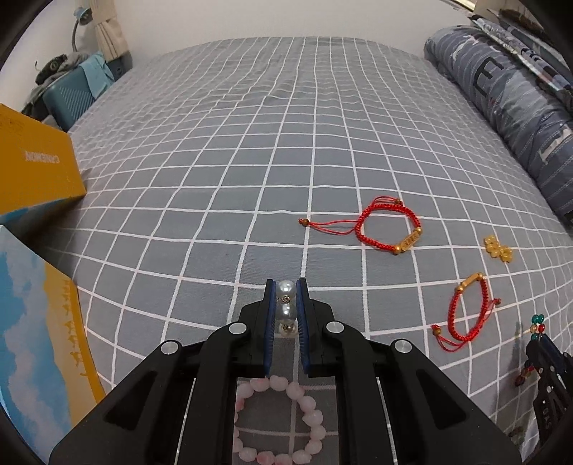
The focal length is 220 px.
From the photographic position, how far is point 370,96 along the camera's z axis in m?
0.401

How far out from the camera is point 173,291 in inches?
6.30

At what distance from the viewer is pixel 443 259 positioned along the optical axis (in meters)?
0.170

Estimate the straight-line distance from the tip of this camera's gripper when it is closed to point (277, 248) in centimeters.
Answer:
5.8

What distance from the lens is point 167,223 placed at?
202 mm

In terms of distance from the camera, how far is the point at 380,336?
0.137 metres

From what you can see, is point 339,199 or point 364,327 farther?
point 339,199

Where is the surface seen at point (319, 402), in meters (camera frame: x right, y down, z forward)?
(0.023, 0.111, 0.114)

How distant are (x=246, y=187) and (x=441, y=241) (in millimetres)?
212

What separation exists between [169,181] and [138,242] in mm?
90

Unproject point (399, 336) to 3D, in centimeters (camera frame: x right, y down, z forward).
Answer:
(8.5, 7.5, 13.5)

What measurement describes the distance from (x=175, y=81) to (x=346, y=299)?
749 mm

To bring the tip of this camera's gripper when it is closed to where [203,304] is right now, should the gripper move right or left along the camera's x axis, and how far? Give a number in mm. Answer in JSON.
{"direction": "left", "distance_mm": 62}

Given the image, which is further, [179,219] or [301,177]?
[301,177]

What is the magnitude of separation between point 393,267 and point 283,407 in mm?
138

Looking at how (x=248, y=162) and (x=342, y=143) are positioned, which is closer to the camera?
(x=248, y=162)

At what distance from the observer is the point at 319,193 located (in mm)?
221

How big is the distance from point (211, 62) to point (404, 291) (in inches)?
32.40

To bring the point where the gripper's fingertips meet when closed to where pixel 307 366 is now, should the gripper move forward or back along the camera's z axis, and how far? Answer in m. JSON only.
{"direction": "back", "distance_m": 0.068}

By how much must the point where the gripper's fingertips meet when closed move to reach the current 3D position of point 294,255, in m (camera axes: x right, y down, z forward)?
(0.008, -0.018, 0.048)

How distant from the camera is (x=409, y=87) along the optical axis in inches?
18.06

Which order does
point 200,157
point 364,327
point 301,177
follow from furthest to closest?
point 200,157, point 301,177, point 364,327

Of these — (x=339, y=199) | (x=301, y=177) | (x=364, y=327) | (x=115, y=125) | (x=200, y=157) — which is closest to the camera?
(x=364, y=327)

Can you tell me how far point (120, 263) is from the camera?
0.567 feet

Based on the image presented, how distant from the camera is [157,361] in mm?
53

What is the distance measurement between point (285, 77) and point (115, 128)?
45.0 centimetres

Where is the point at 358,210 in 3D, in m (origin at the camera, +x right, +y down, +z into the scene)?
(0.071, -0.024, 0.206)
